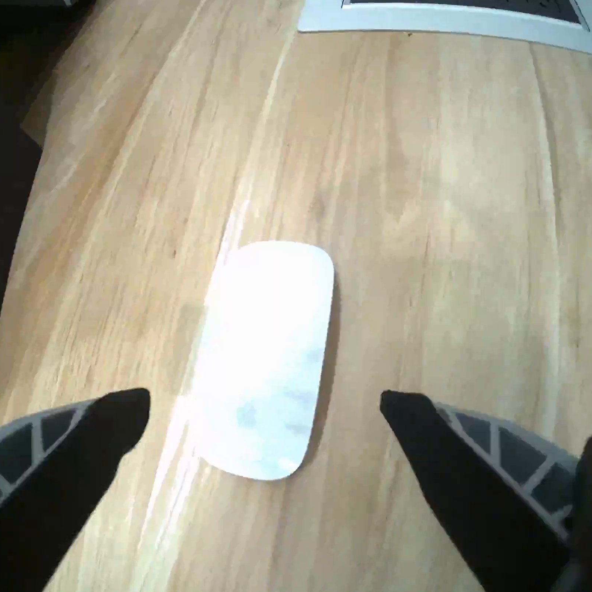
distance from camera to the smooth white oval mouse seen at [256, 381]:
157 millimeters
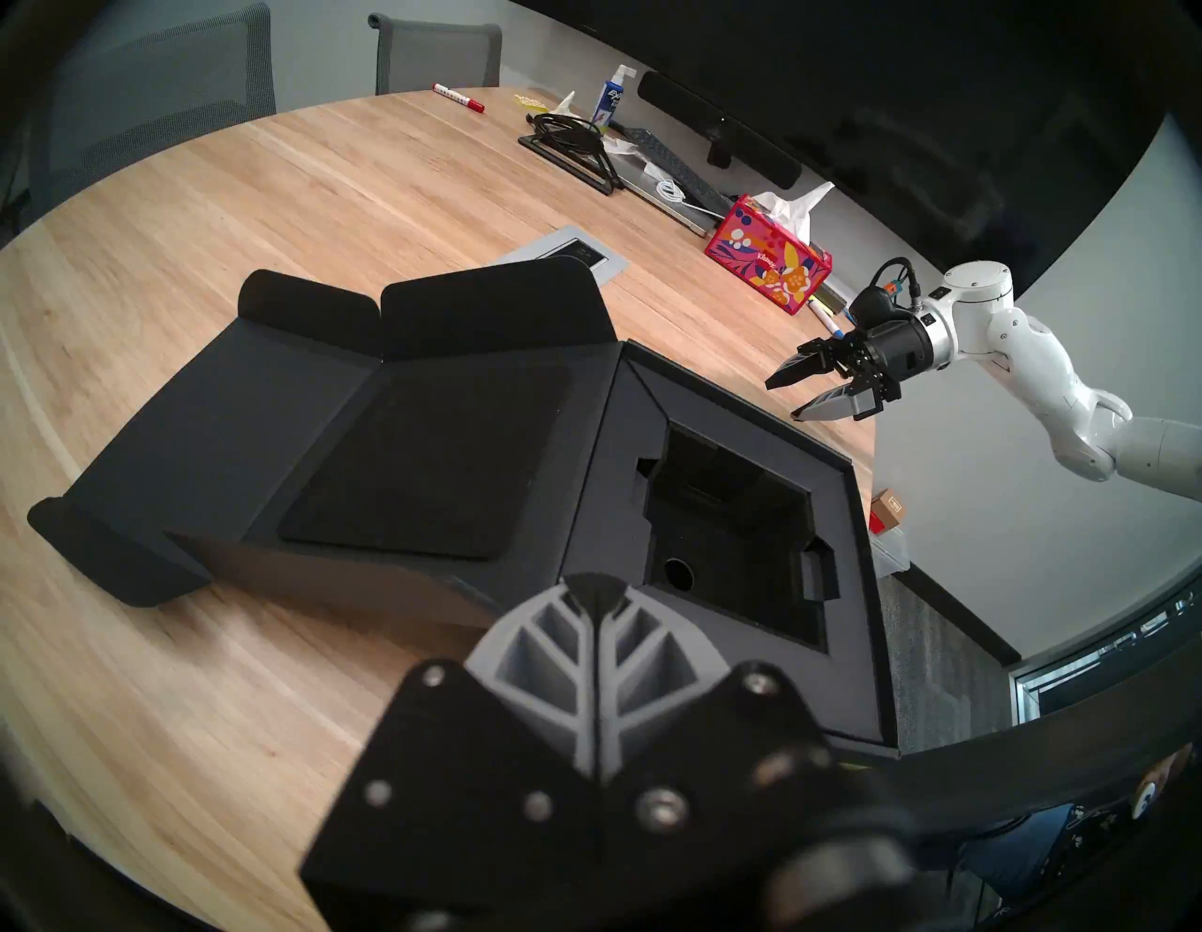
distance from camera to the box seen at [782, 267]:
855 millimeters
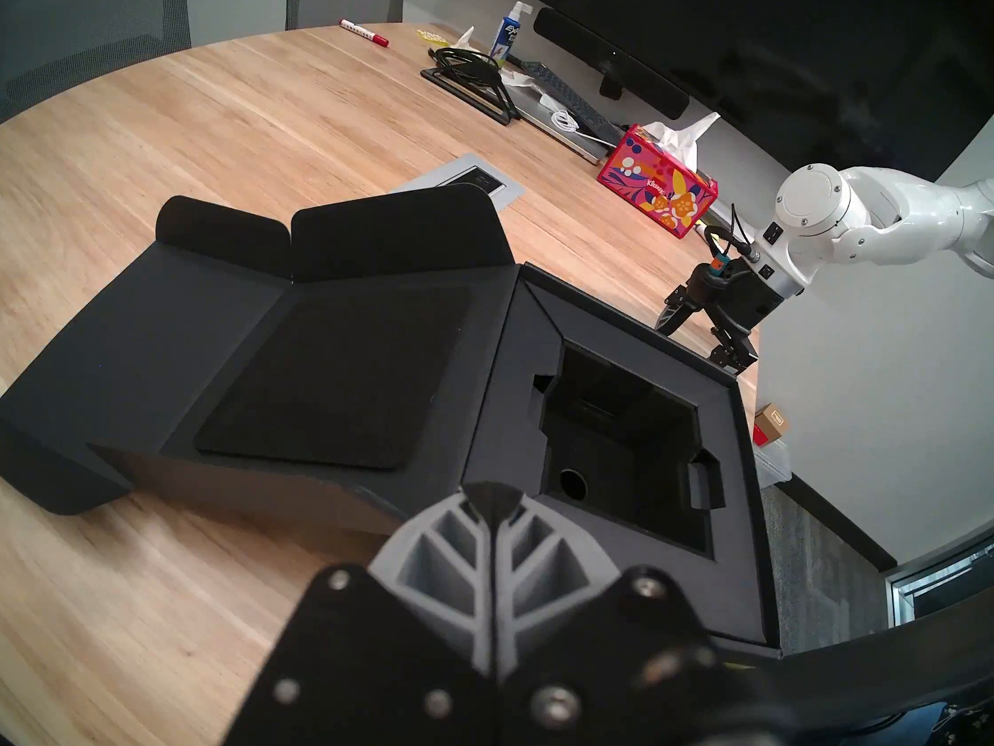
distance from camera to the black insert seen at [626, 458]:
370 millimeters
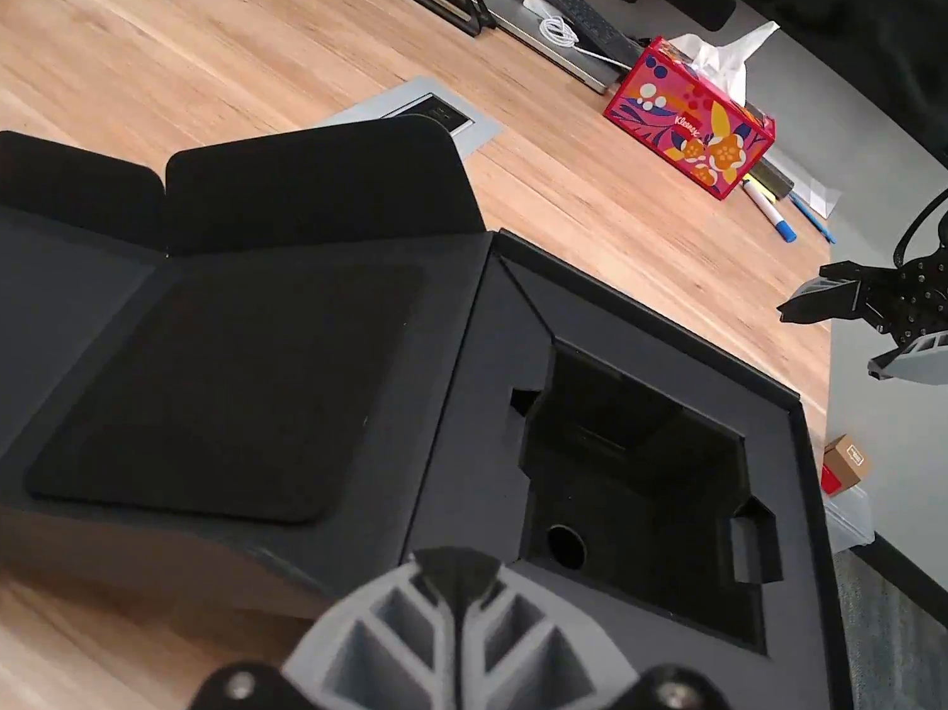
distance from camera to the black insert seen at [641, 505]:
367 millimeters
